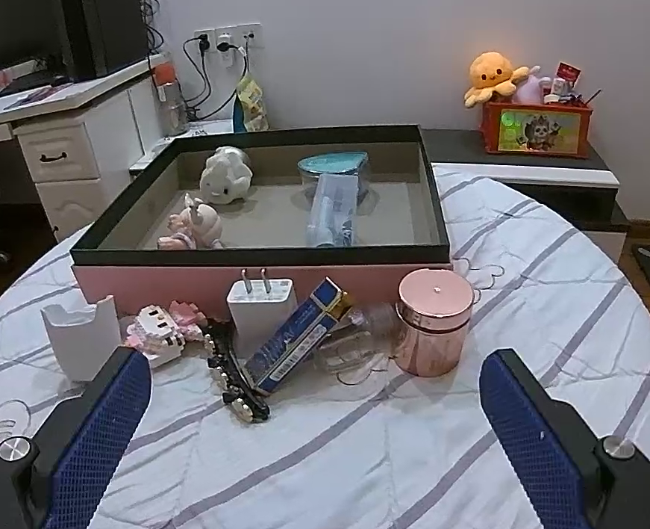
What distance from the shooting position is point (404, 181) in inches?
18.66

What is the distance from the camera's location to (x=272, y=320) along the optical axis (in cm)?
28.2

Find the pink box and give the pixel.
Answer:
(160, 283)

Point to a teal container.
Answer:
(333, 165)

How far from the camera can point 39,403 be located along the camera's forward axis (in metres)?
0.261

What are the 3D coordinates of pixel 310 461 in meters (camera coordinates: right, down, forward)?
(-0.007, 0.105, 0.229)

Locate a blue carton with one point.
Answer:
[294, 347]

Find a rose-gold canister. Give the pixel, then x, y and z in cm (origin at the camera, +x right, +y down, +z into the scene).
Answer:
[433, 320], at (6.0, 3.1, 24.7)

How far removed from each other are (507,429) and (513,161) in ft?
4.177

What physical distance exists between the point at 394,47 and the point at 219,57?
0.605 meters

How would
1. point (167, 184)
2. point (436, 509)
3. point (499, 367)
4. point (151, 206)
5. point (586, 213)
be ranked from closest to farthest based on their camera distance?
point (499, 367), point (436, 509), point (151, 206), point (167, 184), point (586, 213)

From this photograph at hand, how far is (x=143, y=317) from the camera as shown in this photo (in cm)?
29.8

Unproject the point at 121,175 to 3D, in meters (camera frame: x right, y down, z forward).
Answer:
(-0.636, -0.269, 1.318)

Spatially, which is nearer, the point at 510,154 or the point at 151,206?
the point at 151,206

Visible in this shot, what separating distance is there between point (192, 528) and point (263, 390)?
95 mm

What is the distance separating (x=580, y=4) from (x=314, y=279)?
1.420 metres

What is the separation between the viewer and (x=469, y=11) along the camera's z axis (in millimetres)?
1228

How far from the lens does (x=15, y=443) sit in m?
0.067

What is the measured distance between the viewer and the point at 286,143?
1.608 feet

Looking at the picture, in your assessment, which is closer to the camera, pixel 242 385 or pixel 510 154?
pixel 242 385

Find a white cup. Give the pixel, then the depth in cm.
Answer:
(82, 335), 26.8 cm

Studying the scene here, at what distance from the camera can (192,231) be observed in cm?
36.9
